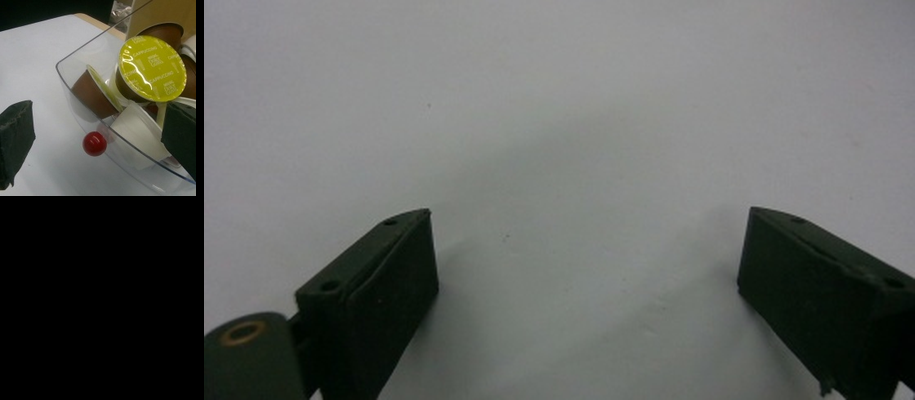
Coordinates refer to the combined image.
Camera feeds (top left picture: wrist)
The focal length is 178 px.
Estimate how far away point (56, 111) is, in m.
0.286
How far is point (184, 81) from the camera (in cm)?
12.1
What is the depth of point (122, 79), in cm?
11.3
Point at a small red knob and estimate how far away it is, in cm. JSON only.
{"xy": [95, 143], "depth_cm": 11.6}
